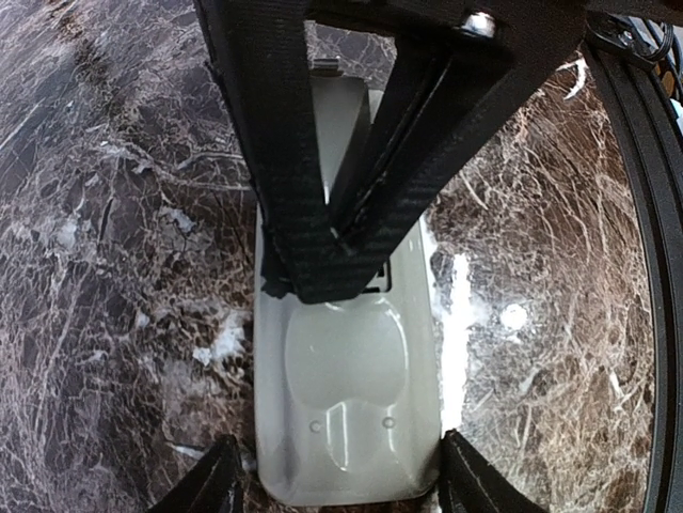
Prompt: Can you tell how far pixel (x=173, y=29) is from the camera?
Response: Approx. 6.3 in

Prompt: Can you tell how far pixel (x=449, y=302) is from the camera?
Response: Approx. 4.5 in

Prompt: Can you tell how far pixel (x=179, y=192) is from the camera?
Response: Approx. 4.9 in

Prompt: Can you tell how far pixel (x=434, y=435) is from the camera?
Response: Approx. 3.3 in

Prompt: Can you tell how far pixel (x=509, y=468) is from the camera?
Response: Approx. 3.8 in

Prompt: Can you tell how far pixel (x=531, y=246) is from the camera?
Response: Approx. 4.8 in

